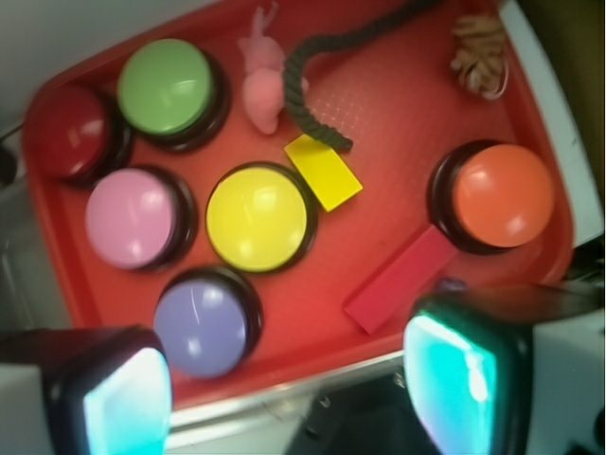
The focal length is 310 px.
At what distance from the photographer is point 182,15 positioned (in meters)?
0.244

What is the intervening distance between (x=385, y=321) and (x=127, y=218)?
214 millimetres

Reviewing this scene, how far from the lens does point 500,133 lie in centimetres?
23.6

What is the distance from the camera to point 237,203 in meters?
0.223

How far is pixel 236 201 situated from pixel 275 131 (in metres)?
0.069

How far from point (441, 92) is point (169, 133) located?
8.47 inches

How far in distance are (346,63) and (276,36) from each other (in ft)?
0.202

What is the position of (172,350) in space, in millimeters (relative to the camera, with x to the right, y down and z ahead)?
(-87, 89, 232)

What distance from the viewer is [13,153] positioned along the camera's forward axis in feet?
0.922

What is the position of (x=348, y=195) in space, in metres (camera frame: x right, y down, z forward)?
(0.044, -0.026, 0.227)

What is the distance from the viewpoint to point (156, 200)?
23.2 centimetres

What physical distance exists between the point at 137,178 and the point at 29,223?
0.516 feet

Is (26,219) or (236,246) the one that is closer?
(236,246)

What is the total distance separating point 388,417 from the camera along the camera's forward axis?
0.753ft

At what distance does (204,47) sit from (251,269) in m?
0.191

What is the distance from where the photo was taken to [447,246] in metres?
0.231

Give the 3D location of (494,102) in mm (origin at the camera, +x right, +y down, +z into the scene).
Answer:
(164, -103, 236)

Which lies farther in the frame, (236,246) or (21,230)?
(21,230)

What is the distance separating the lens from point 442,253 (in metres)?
0.232

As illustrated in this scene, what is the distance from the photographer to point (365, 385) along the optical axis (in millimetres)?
242
